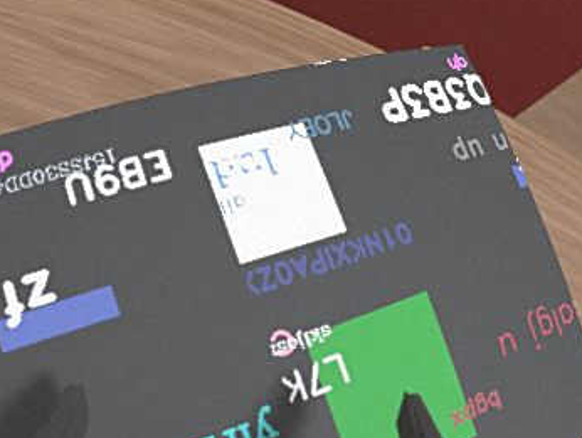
how far away is the box at x=194, y=352 from the spot at pixel x=288, y=140
(Unit: centimeters) Roughly is fine. Answer in JSON.
Answer:
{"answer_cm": 7}
the camera and the box at x=194, y=352 more than 10 centimeters apart? Answer in JSON.
Answer:
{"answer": true}
Now find how far the spot at pixel x=431, y=356 is from the spot at pixel x=301, y=17. (Unit: centimeters) Roughly is fine. Answer in JSON.
Answer:
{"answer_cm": 18}
how far away is the spot at pixel x=160, y=76 from the spot at pixel x=10, y=34
(Unit: centimeters) Roughly is fine. Answer in JSON.
Answer:
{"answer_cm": 7}
What's the distance from my viewpoint to the spot at pixel x=444, y=275 in centimeters? Roughly is fine. Answer in JSON.
Answer:
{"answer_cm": 18}
How far is the spot at pixel x=510, y=135 to the spot at pixel x=444, y=275 in centimeters? Roughly is fine. Answer in JSON.
Answer:
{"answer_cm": 15}
